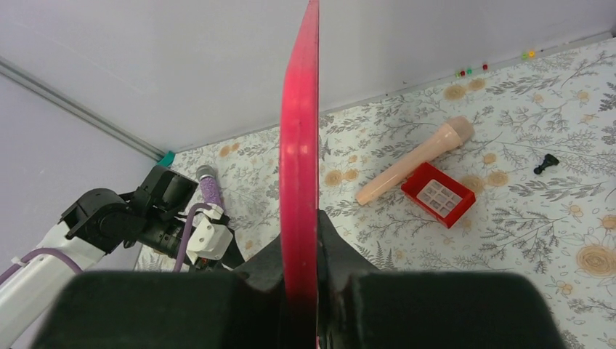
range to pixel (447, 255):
49 cm.
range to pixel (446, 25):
55 cm.
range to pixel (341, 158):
68 cm.
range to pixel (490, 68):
60 cm.
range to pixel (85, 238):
39 cm.
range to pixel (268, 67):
68 cm.
